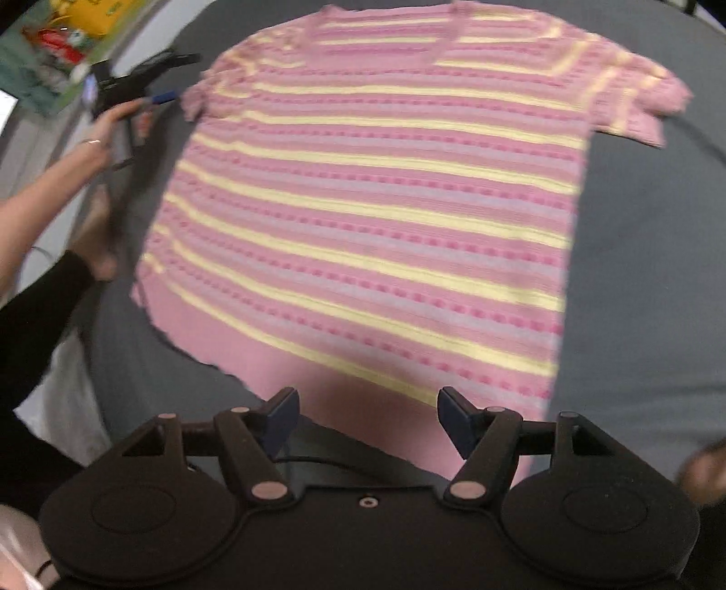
Ranking point [577, 386] and the hem at pixel [386, 422] by depth, the farther comes out as the hem at pixel [386, 422].
The depth of point [120, 396] exceeds that of point [370, 265] by 10.5 cm.
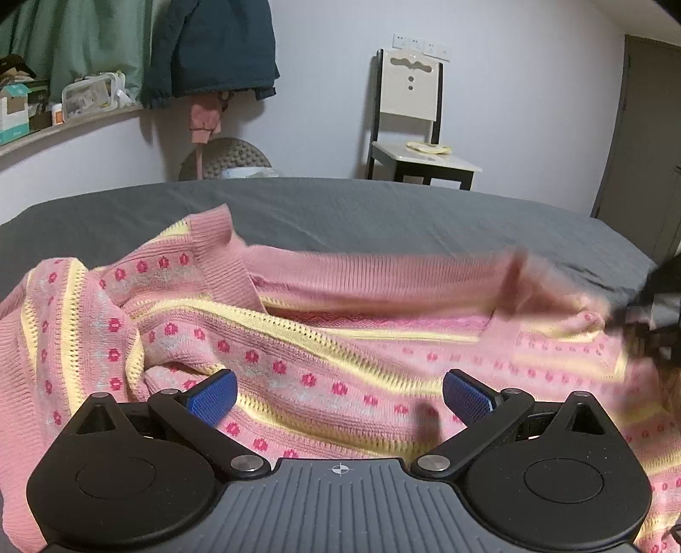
Ranking point [327, 299] and the grey bed at pixel [362, 213] by depth, the farther comes out as the grey bed at pixel [362, 213].
The depth of the white chair at pixel [410, 101] exceeds that of point [393, 242] by 102.2 cm.
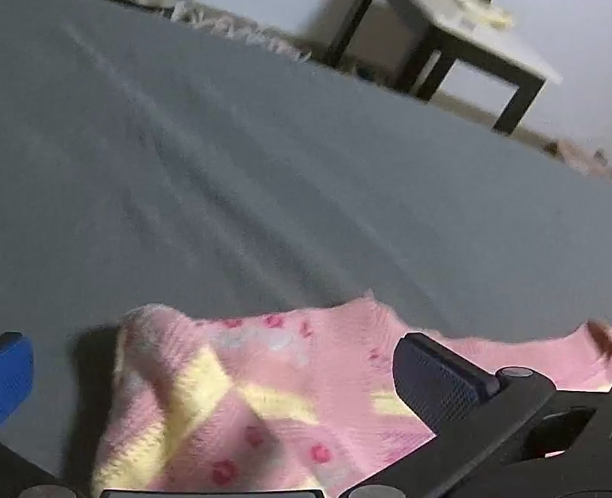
Ranking point [449, 490] and point [590, 186] by depth, the farther comes out as point [590, 186].
The depth of point [127, 169] exceeds that of point [447, 371] by 11.4 cm.
